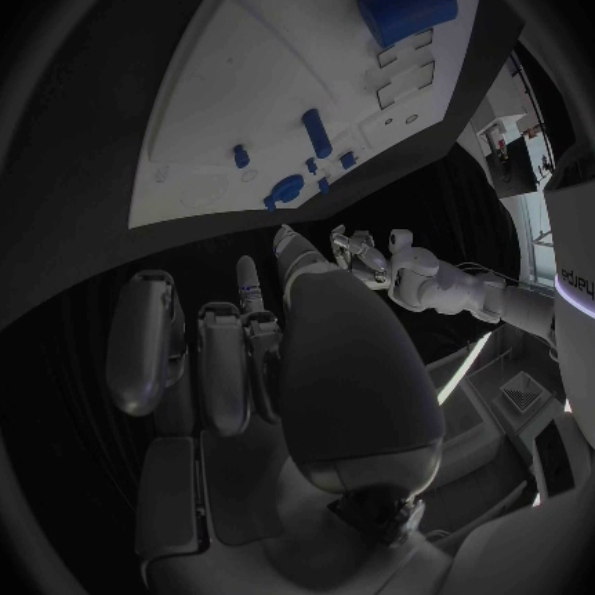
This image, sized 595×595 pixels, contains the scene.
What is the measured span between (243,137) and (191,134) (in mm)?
50

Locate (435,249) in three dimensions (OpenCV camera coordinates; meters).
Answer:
(0.903, -0.252, 0.999)

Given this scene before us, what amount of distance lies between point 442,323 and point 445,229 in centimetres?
52.7

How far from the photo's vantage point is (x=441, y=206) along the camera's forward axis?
3.241 feet

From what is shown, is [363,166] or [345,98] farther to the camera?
[363,166]

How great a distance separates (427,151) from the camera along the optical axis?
16.05 inches

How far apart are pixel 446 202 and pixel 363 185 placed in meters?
0.915

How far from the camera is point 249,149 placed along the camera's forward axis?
15.7 cm

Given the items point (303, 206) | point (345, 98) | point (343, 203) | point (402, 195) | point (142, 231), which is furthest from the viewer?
point (402, 195)

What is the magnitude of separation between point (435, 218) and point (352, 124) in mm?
1194

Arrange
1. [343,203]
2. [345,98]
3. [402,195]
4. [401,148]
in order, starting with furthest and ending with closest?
[402,195] > [343,203] > [401,148] > [345,98]

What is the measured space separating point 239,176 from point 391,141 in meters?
0.290

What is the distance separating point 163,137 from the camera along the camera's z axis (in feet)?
0.292

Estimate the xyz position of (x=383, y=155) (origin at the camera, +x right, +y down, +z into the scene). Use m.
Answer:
(0.197, -0.261, 0.351)

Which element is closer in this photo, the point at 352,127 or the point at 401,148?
the point at 352,127

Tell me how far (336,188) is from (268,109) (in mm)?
399

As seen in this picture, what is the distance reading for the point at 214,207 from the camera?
10.14 inches

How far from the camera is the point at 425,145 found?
0.358 metres

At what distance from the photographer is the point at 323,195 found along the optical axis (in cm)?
48.7

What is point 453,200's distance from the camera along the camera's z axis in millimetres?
941

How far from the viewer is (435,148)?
1.316 ft

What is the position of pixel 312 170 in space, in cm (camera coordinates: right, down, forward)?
(2.4, -16.0, 26.5)

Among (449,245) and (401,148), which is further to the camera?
(449,245)
